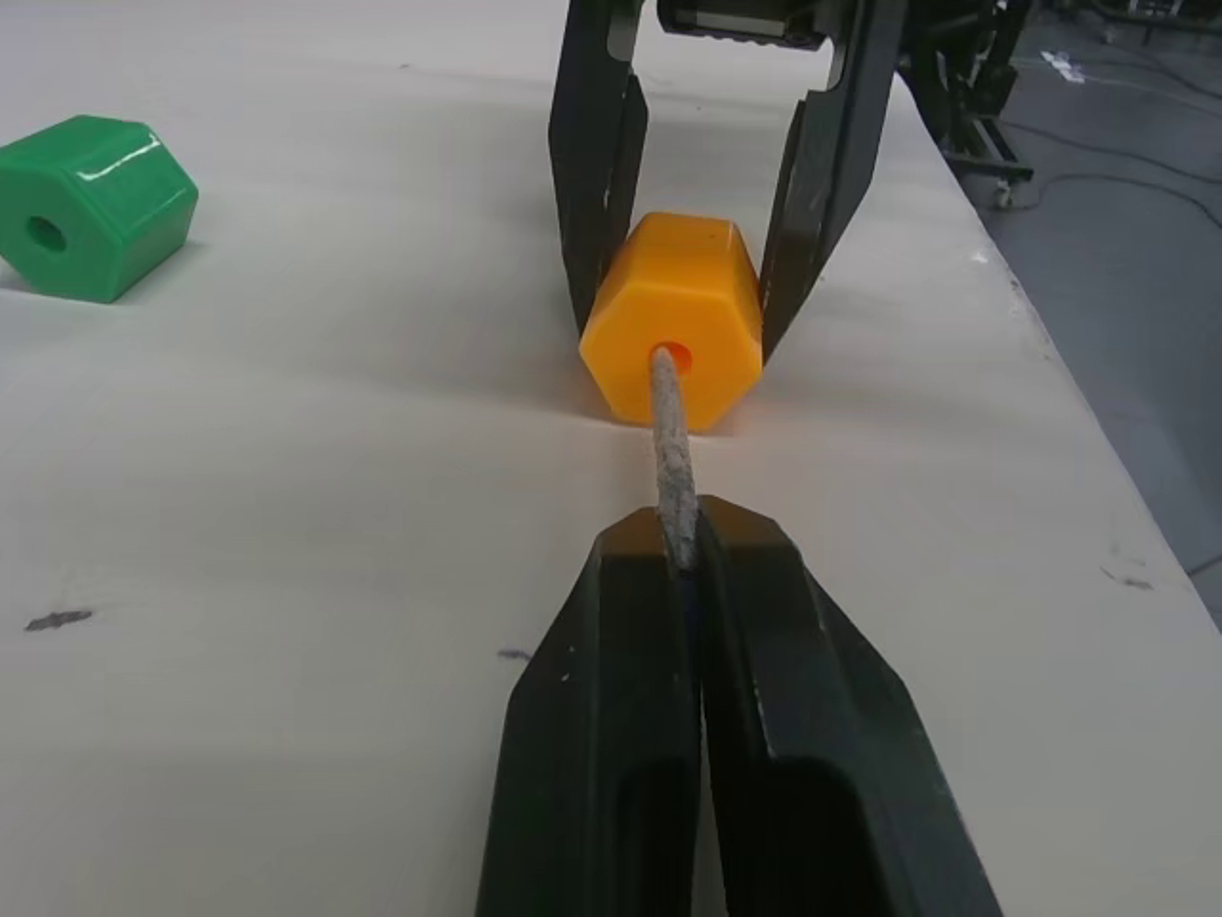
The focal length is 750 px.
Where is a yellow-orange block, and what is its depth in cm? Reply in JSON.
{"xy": [680, 287], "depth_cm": 12.3}
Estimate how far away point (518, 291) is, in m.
0.173
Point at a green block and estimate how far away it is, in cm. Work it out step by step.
Location: (96, 195)
Opposite edges: (99, 119), (99, 300)
Apparent size = 300 - 119 = 181 px
Actual size ≈ 3.8 cm
Depth = focal length × actual size / apparent size = 750 × 3.8 / 181 = 15.7 cm
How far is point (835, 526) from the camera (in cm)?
12.5
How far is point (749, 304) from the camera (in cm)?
13.3
